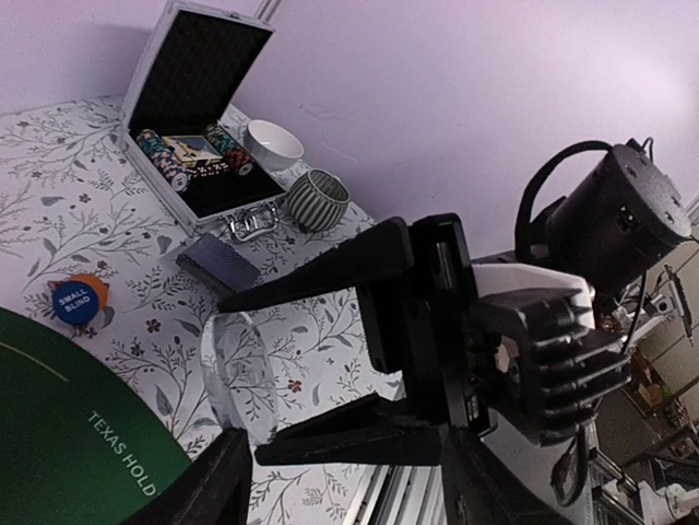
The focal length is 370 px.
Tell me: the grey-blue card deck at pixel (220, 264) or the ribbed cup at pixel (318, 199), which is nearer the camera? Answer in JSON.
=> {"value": "grey-blue card deck"}
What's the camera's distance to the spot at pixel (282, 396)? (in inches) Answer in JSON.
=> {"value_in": 15.0}
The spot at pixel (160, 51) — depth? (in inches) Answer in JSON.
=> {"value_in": 15.8}
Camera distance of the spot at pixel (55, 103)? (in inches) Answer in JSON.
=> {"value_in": 17.7}
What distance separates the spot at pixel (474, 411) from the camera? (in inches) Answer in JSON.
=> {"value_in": 5.7}
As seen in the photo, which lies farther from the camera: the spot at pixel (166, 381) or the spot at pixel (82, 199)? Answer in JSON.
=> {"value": "spot at pixel (82, 199)"}
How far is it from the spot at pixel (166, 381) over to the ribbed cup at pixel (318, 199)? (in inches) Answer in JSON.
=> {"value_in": 14.2}
